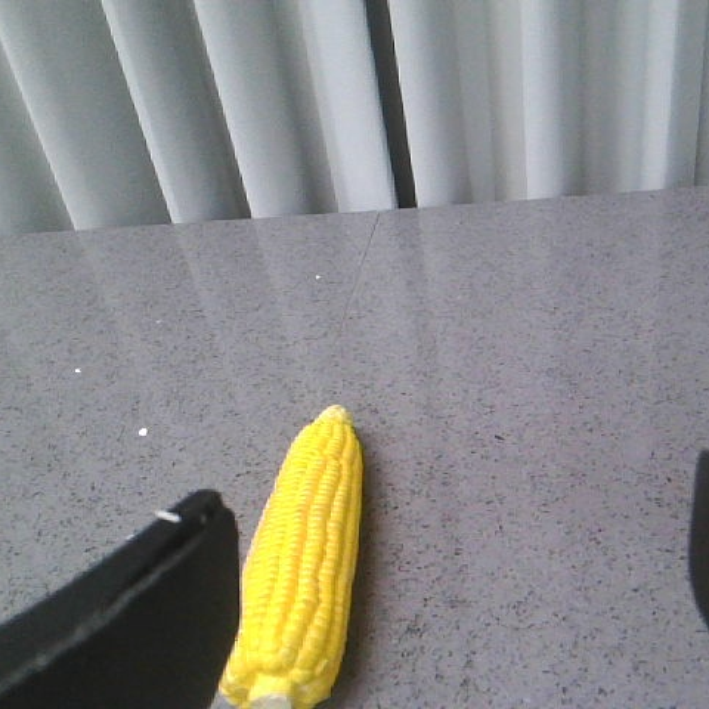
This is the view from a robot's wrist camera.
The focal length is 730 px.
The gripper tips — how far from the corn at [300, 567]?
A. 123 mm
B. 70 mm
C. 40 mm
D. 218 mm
D.
